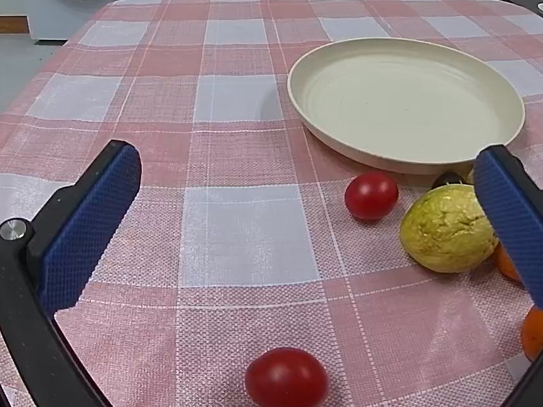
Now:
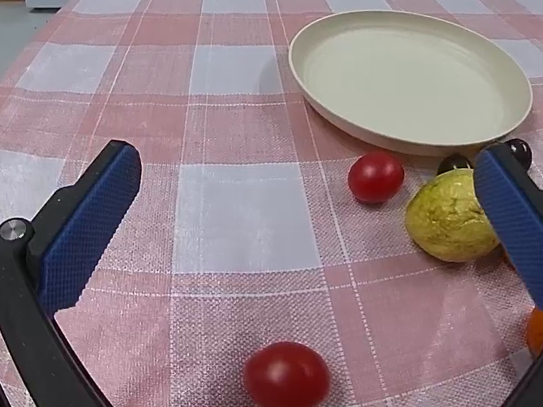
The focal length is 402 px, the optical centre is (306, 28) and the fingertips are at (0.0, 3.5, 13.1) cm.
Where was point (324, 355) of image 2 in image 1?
[322, 362]
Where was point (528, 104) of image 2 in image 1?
[521, 121]
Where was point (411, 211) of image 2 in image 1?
[405, 226]
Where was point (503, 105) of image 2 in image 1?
[497, 123]
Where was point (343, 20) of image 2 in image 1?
[341, 48]
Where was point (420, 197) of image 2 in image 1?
[413, 212]
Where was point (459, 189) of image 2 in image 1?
[448, 202]
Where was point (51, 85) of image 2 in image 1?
[60, 114]
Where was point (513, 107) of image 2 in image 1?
[507, 124]
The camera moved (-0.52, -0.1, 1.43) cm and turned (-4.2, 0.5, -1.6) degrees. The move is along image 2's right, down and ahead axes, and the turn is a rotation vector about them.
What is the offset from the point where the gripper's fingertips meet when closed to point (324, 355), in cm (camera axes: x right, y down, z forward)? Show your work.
In image 1: (322, 362)
Lens distortion: too large to triangulate
Depth ≈ 12.7 cm
Right of the camera ≈ 0.8 cm
Down from the camera ≈ 13.8 cm
From the fingertips = (right, down, depth) − fingertips = (0.8, 13.8, 12.7) − (0.0, 3.5, 13.1) = (0.8, 10.3, -0.4) cm
Between the fingers? no
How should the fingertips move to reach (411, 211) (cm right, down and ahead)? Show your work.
In image 1: (405, 226)
Lens distortion: too large to triangulate
Depth ≈ 17.6 cm
Right of the camera ≈ 5.1 cm
Down from the camera ≈ 8.9 cm
From the fingertips = (right, down, depth) − fingertips = (5.1, 8.9, 17.6) − (0.0, 3.5, 13.1) = (5.1, 5.4, 4.5) cm
Between the fingers? no
